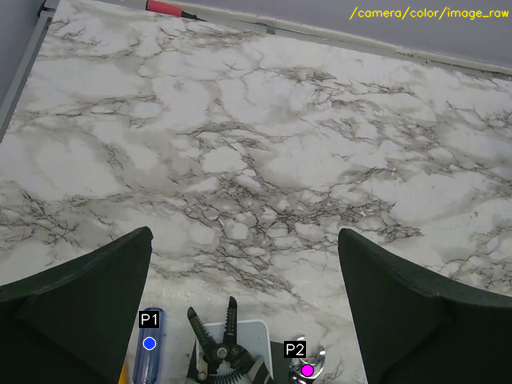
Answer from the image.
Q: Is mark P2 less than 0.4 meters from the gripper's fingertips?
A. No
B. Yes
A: B
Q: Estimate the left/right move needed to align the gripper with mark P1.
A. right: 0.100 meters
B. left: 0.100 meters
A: B
